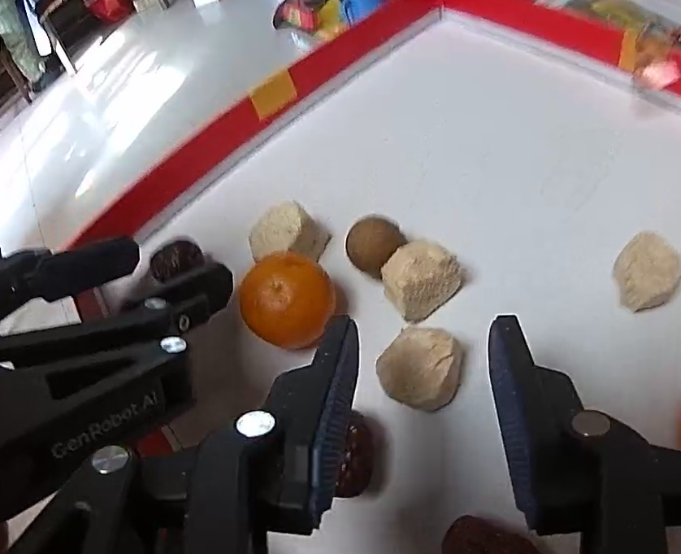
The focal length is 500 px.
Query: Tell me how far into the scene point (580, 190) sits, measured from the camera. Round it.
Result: 18 centimeters.
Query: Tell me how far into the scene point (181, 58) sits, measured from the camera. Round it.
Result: 232 centimeters.
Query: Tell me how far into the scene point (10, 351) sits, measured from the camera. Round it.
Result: 11 centimeters.
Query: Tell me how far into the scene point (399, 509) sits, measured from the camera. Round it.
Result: 14 centimeters.
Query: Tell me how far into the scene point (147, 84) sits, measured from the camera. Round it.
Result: 228 centimeters.
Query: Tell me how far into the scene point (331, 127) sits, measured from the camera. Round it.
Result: 24 centimeters.
